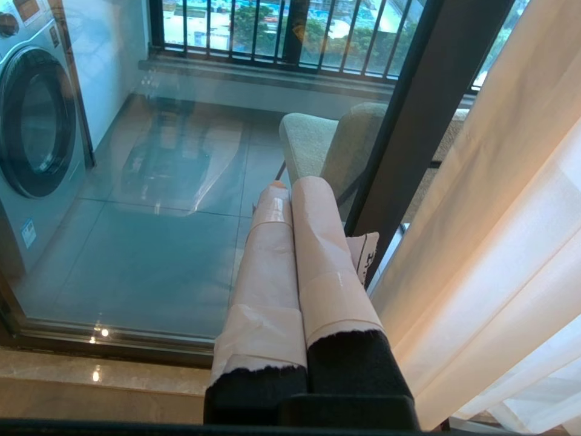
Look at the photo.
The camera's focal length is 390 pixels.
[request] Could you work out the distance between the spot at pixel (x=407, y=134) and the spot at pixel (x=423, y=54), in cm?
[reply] ~17.8 cm.
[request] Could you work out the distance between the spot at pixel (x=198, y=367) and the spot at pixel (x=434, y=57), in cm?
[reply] ~104.2 cm.
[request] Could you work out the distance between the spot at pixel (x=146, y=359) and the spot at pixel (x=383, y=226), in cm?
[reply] ~80.3 cm.
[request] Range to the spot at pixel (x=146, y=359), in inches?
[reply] ~45.0 in.
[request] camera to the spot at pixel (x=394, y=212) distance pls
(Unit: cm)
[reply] ~106.4 cm.
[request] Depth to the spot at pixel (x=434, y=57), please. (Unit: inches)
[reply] ~32.9 in.
